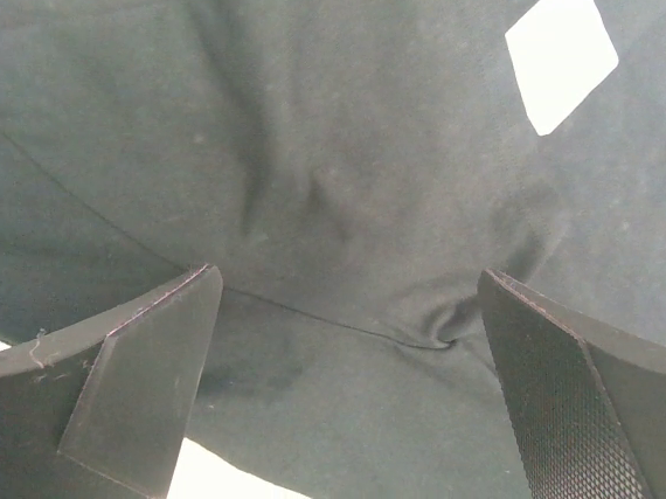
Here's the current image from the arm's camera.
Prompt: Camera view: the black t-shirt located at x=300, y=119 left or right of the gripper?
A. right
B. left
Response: B. left

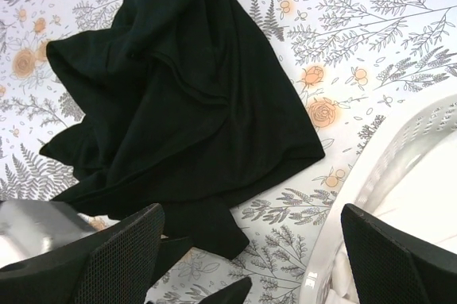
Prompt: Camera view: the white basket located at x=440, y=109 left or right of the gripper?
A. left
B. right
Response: B. right

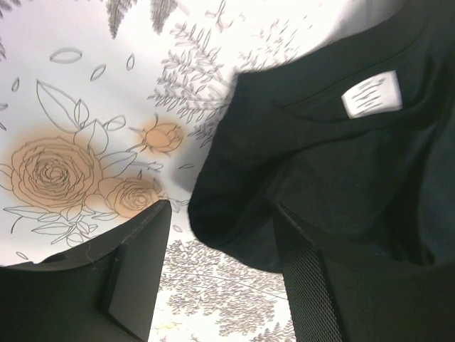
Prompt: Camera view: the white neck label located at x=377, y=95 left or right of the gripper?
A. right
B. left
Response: A. right

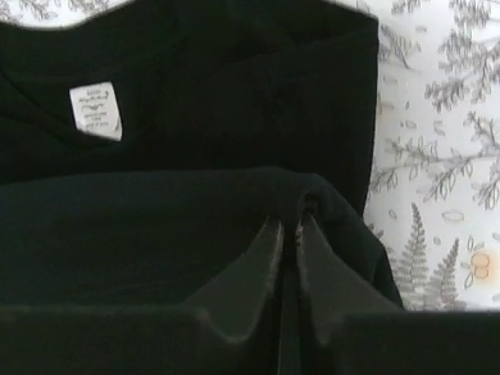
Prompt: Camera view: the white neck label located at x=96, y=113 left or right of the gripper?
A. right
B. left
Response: B. left

